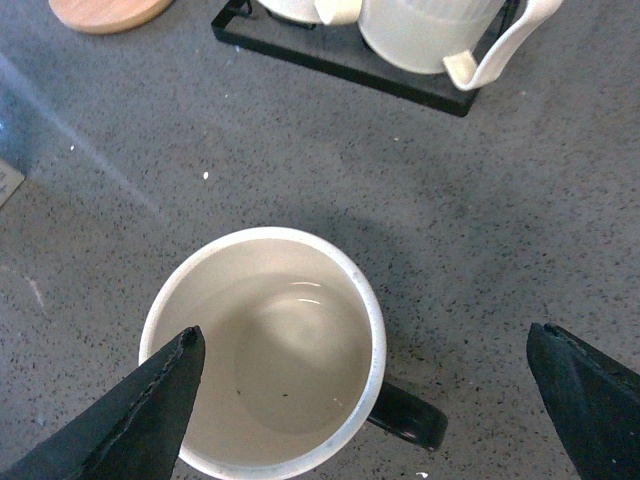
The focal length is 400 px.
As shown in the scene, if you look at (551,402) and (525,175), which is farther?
(525,175)

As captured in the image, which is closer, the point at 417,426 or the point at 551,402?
the point at 551,402

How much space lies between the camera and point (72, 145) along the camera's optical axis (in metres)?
0.32

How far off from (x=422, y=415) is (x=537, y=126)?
210 millimetres

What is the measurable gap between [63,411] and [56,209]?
0.14 meters

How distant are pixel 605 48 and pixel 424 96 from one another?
0.14m

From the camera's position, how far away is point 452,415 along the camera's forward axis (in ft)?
0.70

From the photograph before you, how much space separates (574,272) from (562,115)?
0.12 meters

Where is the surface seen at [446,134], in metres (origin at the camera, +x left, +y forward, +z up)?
(-0.089, 0.282, 0.078)

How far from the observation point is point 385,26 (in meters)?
0.23

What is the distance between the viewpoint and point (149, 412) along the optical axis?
0.245ft

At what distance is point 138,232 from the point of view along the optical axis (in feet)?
0.91

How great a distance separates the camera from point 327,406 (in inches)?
8.70

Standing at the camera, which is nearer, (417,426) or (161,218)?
(417,426)

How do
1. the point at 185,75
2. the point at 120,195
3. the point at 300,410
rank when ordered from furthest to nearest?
the point at 185,75 > the point at 120,195 > the point at 300,410

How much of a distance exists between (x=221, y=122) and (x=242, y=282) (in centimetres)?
16.3

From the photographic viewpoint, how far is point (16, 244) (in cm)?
28.6

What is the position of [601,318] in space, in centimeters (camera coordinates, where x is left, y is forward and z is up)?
(-15.9, 22.3, -4.2)

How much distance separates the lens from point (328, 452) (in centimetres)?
13.3

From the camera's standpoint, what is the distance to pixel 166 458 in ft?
0.27

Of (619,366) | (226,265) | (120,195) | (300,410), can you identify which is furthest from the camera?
(120,195)

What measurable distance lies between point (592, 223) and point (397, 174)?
4.90 inches

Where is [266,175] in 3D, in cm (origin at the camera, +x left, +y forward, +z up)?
(3.9, 28.5, 5.0)
